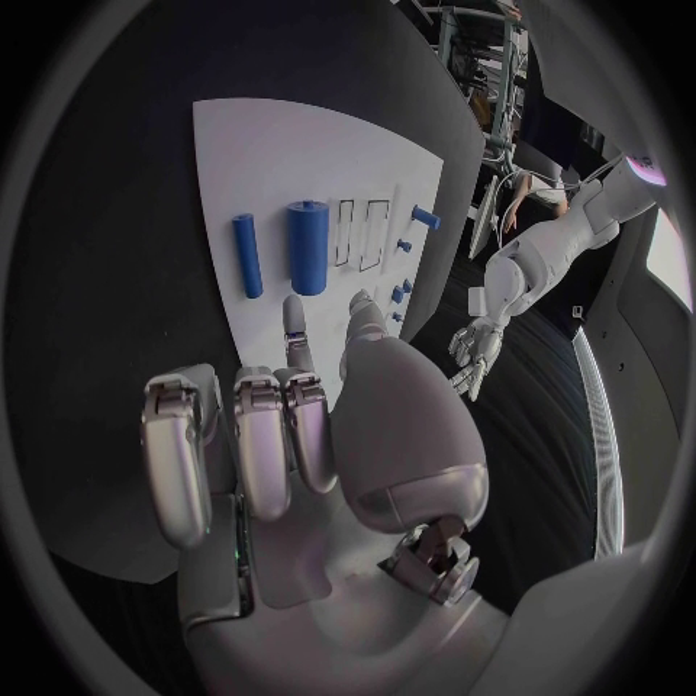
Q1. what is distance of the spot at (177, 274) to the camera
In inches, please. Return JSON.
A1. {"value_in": 4}

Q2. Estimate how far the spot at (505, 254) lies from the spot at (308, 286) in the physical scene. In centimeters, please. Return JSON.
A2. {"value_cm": 42}

